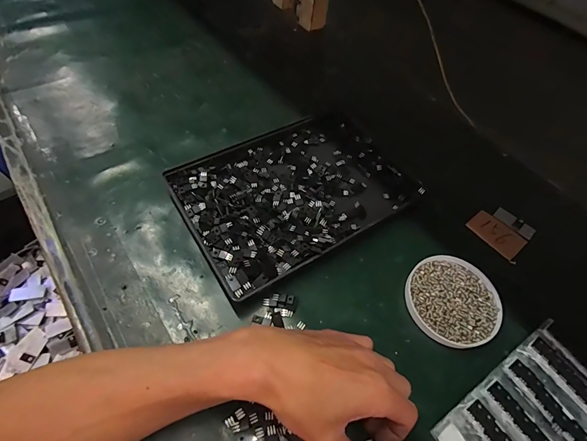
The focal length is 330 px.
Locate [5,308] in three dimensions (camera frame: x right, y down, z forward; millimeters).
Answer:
(-440, 134, 506)

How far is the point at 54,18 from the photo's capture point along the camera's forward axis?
63.5 cm

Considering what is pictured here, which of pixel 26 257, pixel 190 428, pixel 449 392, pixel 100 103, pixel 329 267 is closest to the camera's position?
pixel 190 428

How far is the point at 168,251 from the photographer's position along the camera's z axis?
1.242 feet

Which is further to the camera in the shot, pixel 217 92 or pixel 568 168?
pixel 568 168

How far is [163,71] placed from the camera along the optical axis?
0.555m

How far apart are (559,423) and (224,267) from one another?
345 mm

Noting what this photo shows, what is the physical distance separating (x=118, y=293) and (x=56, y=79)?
400mm

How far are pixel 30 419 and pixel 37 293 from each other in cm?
35.8

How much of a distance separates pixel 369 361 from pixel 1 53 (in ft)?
2.371

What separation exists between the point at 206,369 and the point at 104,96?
1.507 feet

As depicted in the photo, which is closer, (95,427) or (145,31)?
(95,427)

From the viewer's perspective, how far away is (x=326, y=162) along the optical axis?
465 mm

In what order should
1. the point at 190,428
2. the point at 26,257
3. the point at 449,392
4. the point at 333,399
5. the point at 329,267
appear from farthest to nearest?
1. the point at 26,257
2. the point at 329,267
3. the point at 449,392
4. the point at 190,428
5. the point at 333,399

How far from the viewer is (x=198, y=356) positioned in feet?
0.812

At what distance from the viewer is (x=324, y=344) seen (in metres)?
0.256

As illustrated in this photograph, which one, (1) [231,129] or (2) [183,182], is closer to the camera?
(2) [183,182]

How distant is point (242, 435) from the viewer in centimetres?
28.2

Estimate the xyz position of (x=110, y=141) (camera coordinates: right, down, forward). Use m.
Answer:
(-0.254, -0.109, 0.459)

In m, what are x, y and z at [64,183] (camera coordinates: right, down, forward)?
(-0.285, -0.046, 0.413)

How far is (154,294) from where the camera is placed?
348mm

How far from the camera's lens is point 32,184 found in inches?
16.17

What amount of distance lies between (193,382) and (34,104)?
19.22 inches
